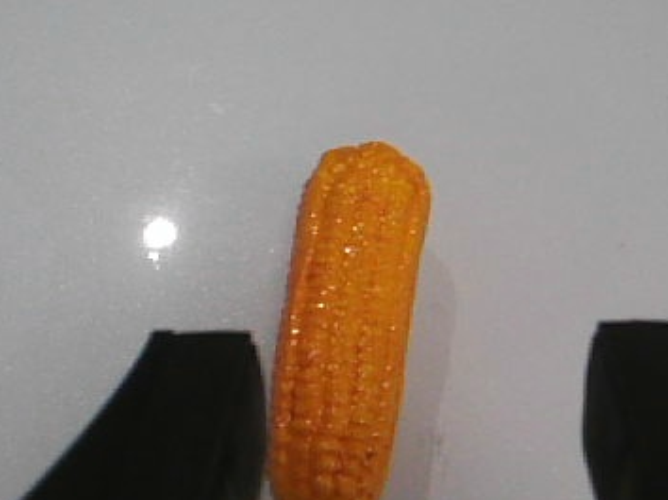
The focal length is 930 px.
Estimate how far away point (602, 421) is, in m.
0.106
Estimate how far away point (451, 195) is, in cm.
36.3
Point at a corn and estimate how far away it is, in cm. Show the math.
Pixel: (365, 206)
Opposite edges: (280, 342), (405, 360)
Apparent size = √((405 − 280)² + (360 − 342)²) = 126 px
True size ≈ 3.9 cm
Depth = focal length × true size ÷ apparent size = 930 × 3.9 ÷ 126 = 28.8 cm
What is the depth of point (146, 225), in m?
0.347
